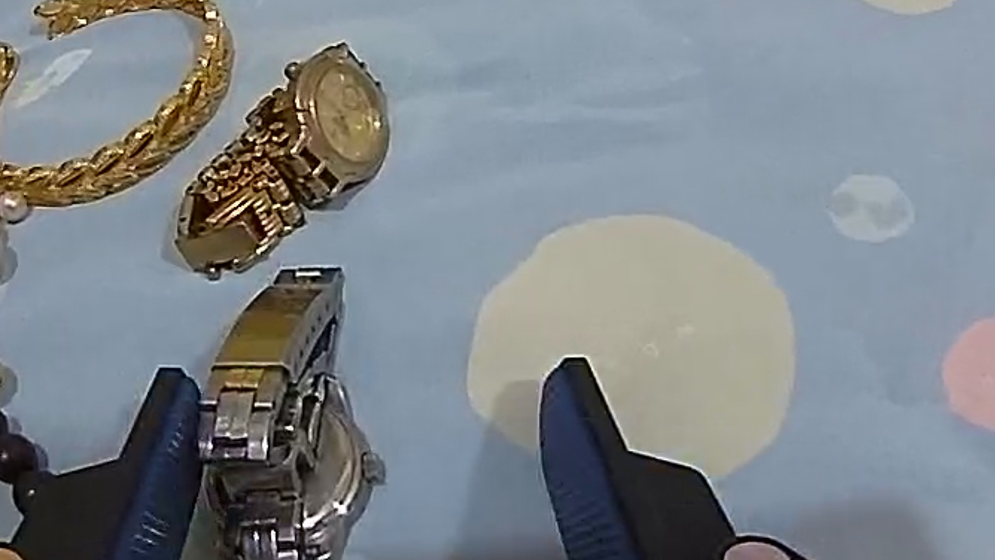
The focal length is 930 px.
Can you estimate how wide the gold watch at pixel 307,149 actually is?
Maybe 0.019 metres.
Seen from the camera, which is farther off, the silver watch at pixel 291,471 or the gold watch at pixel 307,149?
That's the gold watch.
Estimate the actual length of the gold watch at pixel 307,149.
My estimate is 0.046 metres.
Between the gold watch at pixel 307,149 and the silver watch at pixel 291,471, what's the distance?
I get 0.054 metres.
